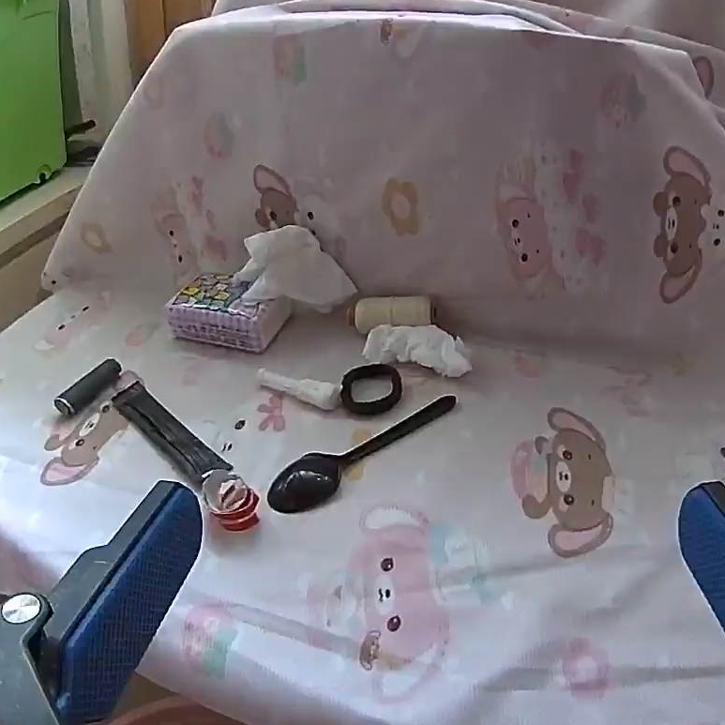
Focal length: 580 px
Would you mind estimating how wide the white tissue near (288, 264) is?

6.4cm

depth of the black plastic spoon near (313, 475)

26.6cm

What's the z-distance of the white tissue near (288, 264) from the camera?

36.0cm

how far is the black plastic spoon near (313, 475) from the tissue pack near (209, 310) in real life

14.0cm

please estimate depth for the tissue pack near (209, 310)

34.3cm

